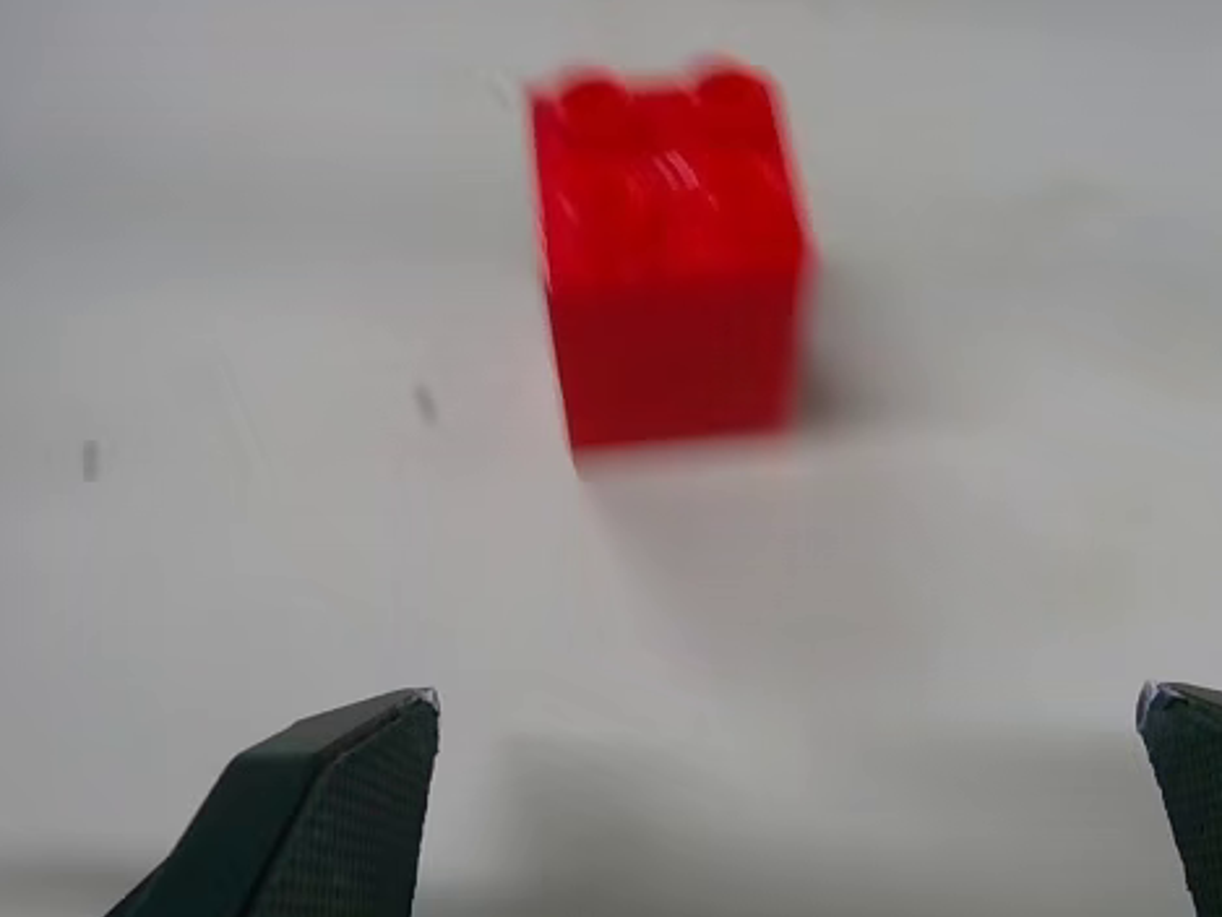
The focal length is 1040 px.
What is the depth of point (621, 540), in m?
0.136
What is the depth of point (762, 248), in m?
0.114
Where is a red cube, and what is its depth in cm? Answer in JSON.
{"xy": [676, 248], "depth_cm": 11.4}
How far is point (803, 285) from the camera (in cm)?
11.7
